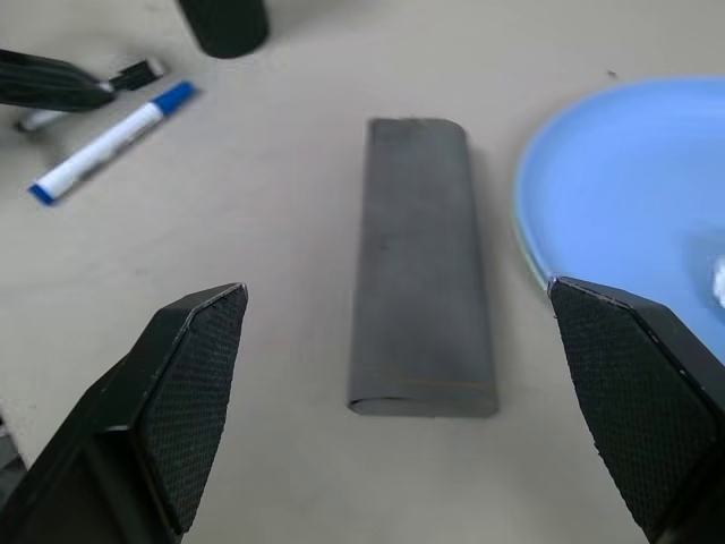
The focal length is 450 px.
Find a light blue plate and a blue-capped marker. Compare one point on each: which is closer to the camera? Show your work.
Light blue plate: pixel (620, 195), depth ≈ 23.3 cm
Blue-capped marker: pixel (117, 138), depth ≈ 30.7 cm
Comparison: 23.3 < 30.7
Closer to the camera: light blue plate
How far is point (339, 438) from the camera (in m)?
0.19
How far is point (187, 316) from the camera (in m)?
0.07
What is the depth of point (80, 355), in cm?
23.2
